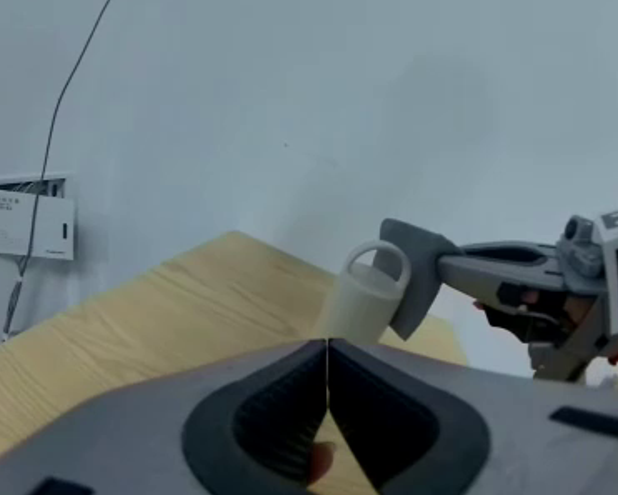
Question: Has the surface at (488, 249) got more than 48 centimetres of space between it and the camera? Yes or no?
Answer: no

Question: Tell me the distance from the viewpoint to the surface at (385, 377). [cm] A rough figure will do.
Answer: 8 centimetres

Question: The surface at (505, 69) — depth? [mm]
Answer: 374 millimetres

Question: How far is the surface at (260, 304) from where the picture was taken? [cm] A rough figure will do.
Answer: 41 centimetres

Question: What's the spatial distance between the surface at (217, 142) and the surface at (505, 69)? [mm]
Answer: 704 millimetres

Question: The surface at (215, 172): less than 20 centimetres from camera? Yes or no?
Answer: no

